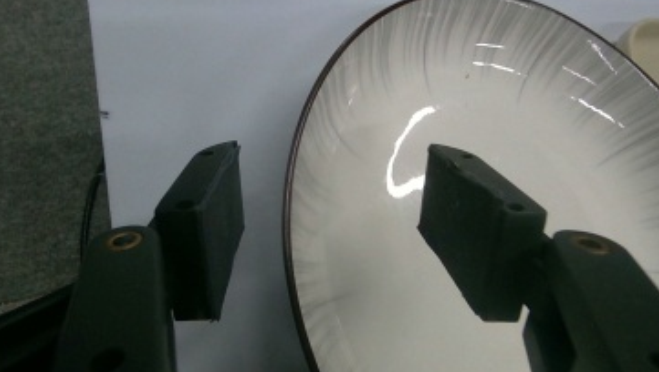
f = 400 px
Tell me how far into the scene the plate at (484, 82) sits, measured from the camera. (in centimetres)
16
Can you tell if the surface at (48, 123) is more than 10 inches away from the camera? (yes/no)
Yes
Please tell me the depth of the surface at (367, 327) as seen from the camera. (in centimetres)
12
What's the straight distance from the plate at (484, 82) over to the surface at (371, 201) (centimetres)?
7
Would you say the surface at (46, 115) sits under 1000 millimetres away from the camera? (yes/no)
Yes
